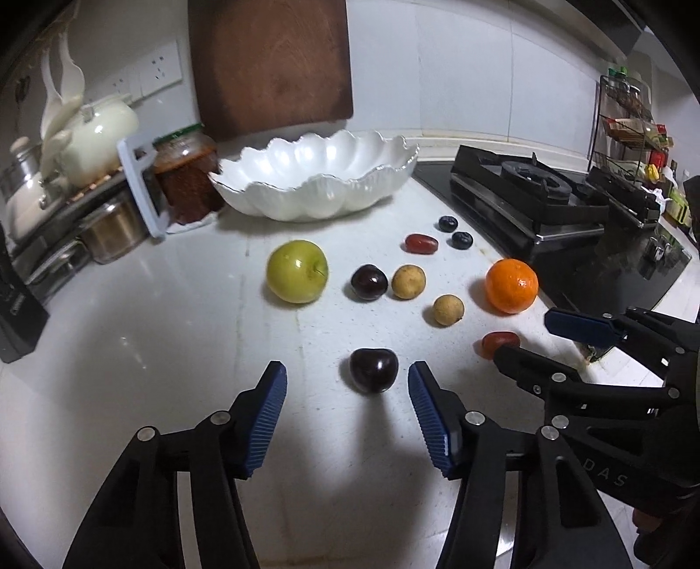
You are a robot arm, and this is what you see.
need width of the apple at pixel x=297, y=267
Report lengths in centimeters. The breadth of the apple at pixel x=297, y=267 is about 4.6 cm.
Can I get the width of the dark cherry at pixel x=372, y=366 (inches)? The true width of the dark cherry at pixel x=372, y=366 is 1.1 in.
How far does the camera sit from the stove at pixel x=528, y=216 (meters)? Looking through the camera, the stove at pixel x=528, y=216 is about 0.243 m away.
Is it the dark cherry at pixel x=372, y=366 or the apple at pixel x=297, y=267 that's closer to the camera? Measured from the camera, the closer of the dark cherry at pixel x=372, y=366 and the apple at pixel x=297, y=267 is the dark cherry.
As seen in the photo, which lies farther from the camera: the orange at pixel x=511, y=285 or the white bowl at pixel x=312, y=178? Of the orange at pixel x=511, y=285 and the white bowl at pixel x=312, y=178, the more distant from the viewpoint is the white bowl.
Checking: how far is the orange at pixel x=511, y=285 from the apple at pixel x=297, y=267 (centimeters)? The 3D distance between the orange at pixel x=511, y=285 and the apple at pixel x=297, y=267 comes to 15.5 cm.
